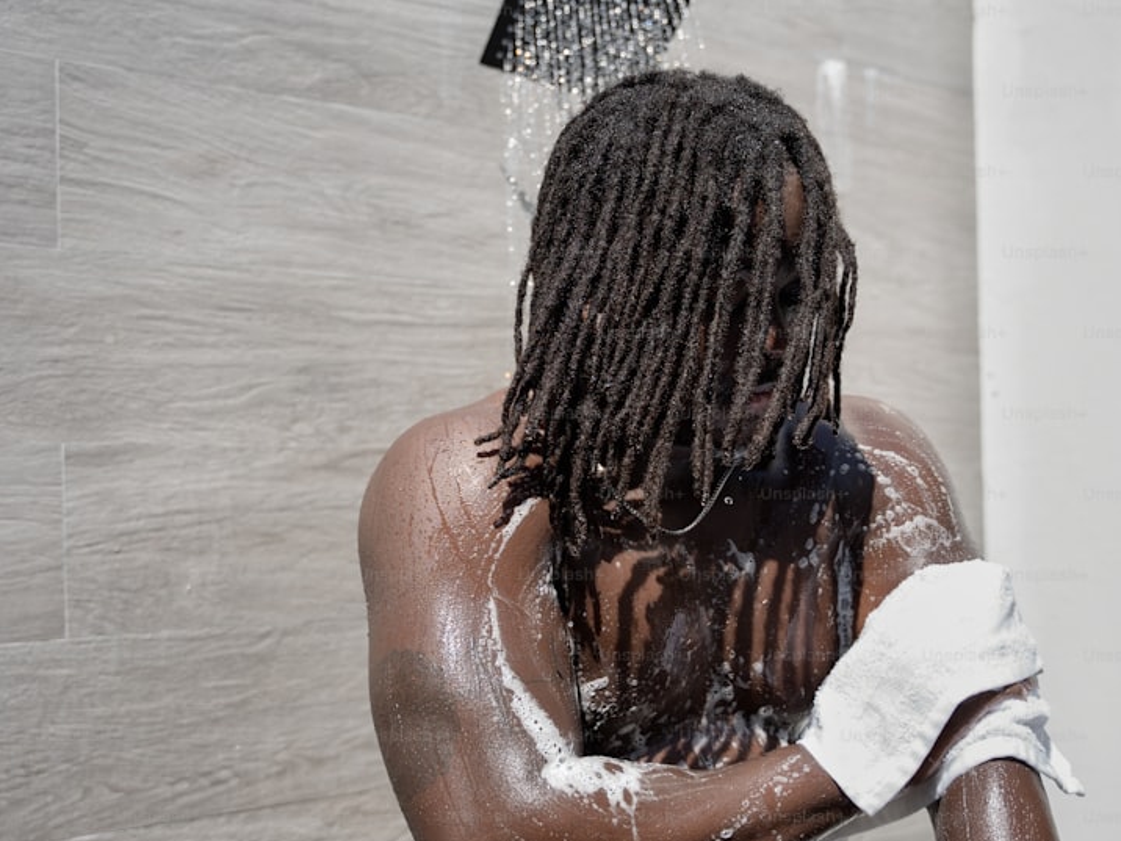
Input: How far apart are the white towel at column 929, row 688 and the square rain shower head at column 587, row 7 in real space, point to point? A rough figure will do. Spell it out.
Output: ninety-four centimetres
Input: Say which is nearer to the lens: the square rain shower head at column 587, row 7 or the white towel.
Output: the white towel
